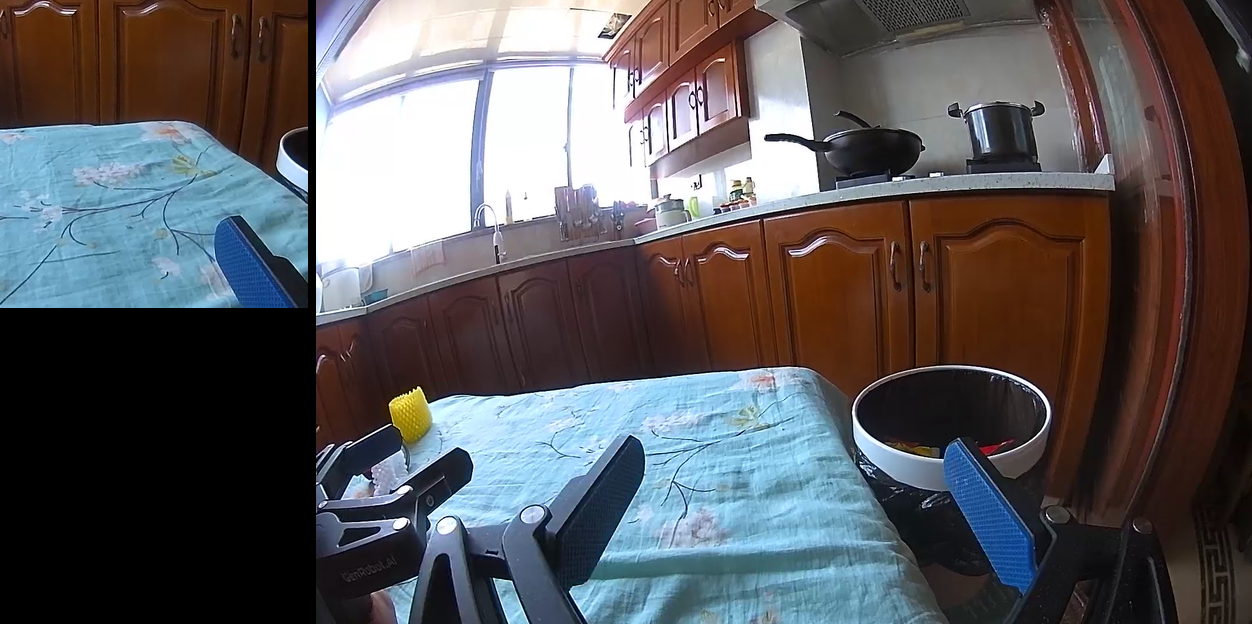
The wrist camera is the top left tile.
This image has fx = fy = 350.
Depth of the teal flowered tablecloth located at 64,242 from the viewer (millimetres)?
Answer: 294 millimetres
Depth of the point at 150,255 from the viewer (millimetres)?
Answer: 288 millimetres
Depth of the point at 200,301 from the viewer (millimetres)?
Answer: 240 millimetres
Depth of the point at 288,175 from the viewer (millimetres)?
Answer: 413 millimetres
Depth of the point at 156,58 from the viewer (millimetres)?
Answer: 988 millimetres
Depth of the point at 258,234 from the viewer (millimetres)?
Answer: 318 millimetres
